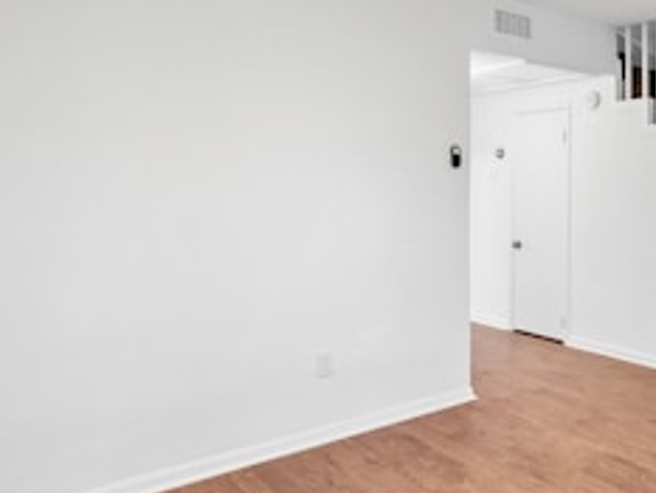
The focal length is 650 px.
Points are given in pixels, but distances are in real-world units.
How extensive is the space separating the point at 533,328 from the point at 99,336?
3517mm

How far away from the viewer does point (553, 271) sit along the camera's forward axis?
525cm

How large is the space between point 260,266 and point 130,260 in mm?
551

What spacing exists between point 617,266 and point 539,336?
114 cm

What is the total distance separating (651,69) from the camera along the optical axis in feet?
14.5

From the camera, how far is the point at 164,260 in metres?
3.34

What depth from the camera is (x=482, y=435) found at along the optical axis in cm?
350

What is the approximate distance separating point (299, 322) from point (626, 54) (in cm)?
310

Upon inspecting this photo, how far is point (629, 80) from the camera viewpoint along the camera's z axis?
443cm

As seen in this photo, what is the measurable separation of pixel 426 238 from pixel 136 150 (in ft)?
5.07

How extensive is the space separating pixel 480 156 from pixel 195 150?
11.3ft

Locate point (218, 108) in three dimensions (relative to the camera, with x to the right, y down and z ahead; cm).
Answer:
(-45, -67, 337)

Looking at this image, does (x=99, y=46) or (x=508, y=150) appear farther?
(x=508, y=150)

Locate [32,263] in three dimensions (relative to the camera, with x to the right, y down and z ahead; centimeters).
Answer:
(-106, 4, 315)

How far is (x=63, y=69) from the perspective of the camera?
123 inches

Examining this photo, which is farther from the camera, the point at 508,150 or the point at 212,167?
the point at 508,150

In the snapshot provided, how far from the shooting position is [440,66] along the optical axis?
381cm

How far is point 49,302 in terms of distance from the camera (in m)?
3.18

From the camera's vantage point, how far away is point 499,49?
4000 millimetres

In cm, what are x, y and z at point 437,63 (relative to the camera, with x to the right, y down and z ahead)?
(67, -110, 380)

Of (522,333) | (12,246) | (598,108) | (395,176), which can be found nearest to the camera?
(12,246)

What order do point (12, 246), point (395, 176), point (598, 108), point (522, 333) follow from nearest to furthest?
point (12, 246)
point (395, 176)
point (598, 108)
point (522, 333)

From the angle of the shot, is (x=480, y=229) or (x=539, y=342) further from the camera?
(x=480, y=229)
